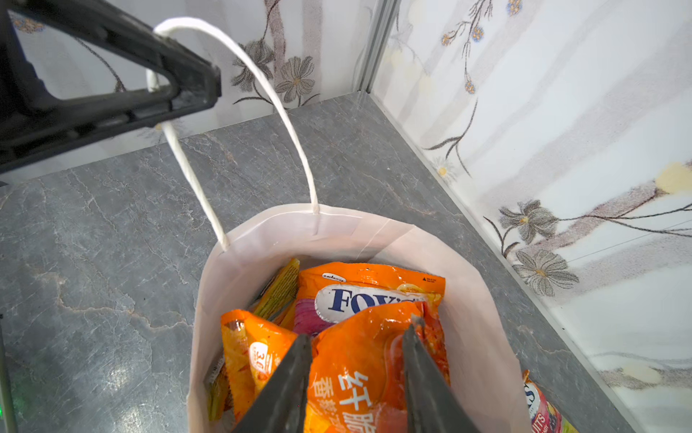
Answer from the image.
Q: What is the depth value of the orange pouch seen at [340, 287]? Answer in a sentence.
A: From the look of it, the orange pouch seen at [340, 287] is 22.3 cm from the camera.
Q: side-to-side offset of the orange pouch seen at [340, 287] from fingertips
Answer in a sentence.
A: The side-to-side move that centers the gripper on the orange pouch seen at [340, 287] is 1.2 cm left.
